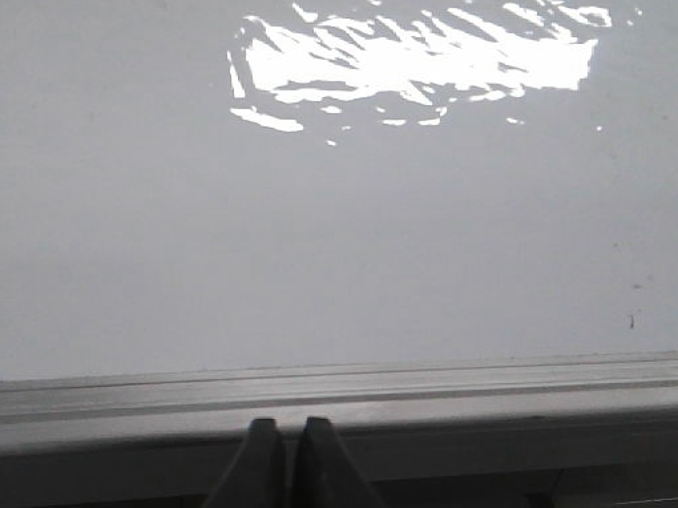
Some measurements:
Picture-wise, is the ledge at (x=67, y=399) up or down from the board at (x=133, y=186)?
Down.
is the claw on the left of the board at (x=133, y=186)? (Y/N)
N.
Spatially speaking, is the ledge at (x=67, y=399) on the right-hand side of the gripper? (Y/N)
N.
